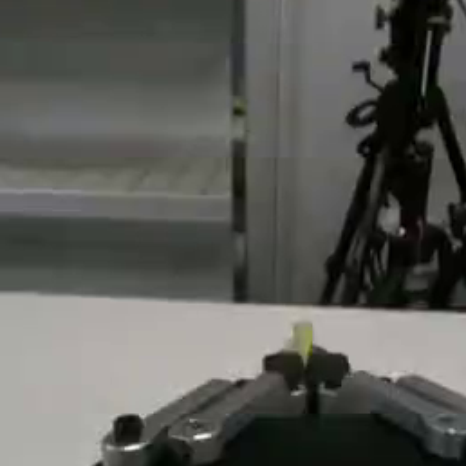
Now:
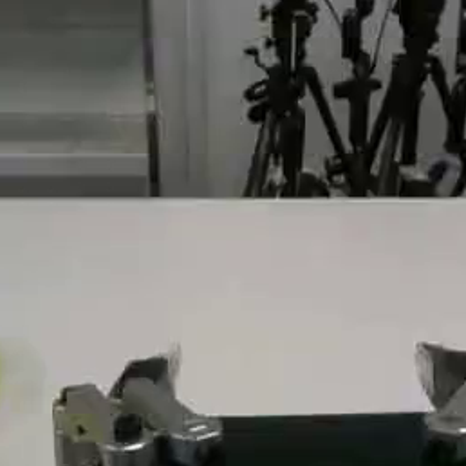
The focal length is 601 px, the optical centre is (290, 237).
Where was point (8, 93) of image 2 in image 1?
[74, 110]
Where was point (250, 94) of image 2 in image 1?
[353, 117]
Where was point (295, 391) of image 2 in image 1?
out of view
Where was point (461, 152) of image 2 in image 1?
out of view
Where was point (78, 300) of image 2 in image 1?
out of view
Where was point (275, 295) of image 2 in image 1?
out of view
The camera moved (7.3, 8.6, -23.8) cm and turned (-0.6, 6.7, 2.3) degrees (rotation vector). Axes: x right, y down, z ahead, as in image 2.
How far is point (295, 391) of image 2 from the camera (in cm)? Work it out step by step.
Match in image 1: out of view, so can't triangulate
Depth ~ 34.5 cm
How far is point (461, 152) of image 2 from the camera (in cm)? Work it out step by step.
Match in image 1: out of view, so can't triangulate
Depth ~ 136.2 cm
